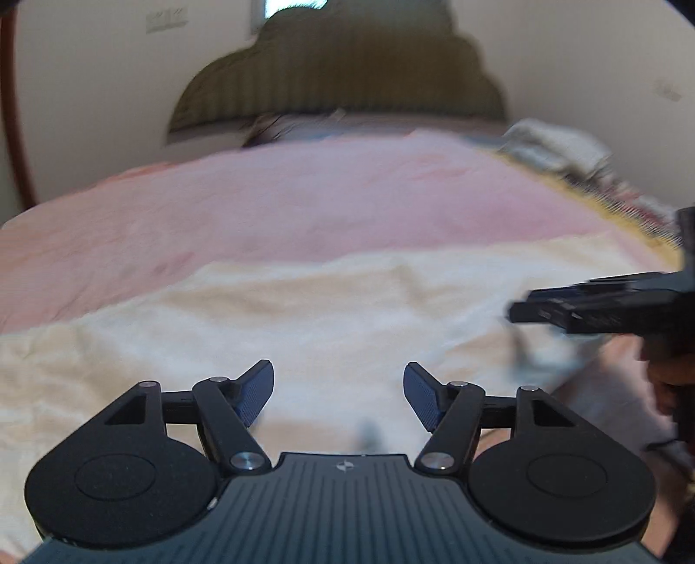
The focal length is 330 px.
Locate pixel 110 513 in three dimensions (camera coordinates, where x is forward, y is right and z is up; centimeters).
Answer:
(3.7, -4.3, -4.1)

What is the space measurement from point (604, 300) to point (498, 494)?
7.48 inches

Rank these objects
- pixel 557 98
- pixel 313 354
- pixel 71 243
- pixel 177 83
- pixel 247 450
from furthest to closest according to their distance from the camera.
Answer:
pixel 557 98, pixel 177 83, pixel 71 243, pixel 313 354, pixel 247 450

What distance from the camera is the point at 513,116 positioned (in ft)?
6.728

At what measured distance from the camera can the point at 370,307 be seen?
0.927 ft

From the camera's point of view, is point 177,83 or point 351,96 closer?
point 177,83

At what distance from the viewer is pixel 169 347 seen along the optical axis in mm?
219

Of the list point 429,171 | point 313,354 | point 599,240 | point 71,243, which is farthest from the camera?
point 429,171

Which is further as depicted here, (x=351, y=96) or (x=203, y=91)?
(x=351, y=96)

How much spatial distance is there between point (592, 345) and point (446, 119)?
1.970m

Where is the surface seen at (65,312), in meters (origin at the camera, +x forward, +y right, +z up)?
(0.253, -0.300, -0.022)

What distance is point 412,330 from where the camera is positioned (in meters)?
0.267

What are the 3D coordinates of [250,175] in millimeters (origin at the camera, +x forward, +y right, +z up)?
(558, -174, 216)

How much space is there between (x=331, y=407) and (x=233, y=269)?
0.166m

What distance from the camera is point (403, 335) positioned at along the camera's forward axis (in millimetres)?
263

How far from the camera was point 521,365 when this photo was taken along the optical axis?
241mm

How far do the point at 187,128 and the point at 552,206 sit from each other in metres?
1.452

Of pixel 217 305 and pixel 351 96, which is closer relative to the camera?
pixel 217 305

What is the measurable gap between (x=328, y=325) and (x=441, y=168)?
1.742 feet

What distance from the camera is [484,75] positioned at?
1.728 m

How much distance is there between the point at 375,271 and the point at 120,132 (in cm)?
148.2

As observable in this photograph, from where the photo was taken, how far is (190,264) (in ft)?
1.105

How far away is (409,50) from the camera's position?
4.675 ft
